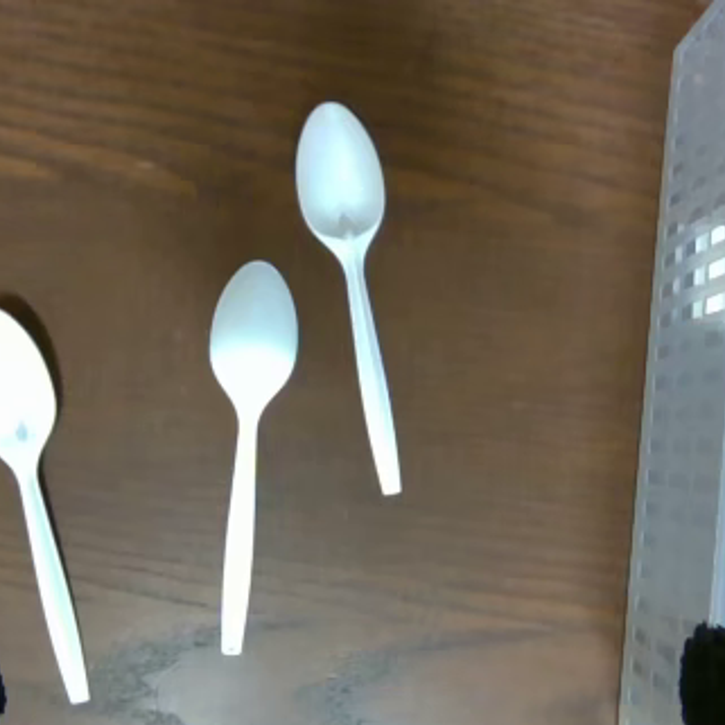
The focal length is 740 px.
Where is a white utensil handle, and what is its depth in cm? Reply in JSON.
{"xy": [62, 622], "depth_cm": 30.9}
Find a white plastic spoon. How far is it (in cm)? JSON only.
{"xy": [5, 387], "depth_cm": 30.5}
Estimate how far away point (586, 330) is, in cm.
33.0
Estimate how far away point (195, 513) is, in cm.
31.6
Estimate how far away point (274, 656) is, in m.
0.316
